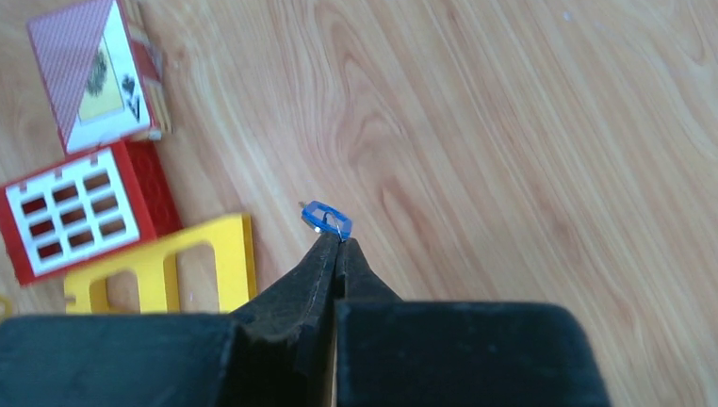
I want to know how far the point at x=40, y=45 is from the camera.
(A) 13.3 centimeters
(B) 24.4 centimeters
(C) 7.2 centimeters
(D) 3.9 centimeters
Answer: B
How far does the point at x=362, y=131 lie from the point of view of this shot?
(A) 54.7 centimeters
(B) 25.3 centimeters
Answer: B
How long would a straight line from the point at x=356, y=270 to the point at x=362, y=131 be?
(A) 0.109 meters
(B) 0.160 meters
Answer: B
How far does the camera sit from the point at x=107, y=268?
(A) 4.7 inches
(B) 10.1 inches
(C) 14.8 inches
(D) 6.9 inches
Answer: B
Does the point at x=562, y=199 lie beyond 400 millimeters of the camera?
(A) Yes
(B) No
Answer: B
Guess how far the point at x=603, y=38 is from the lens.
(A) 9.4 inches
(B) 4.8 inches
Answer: A
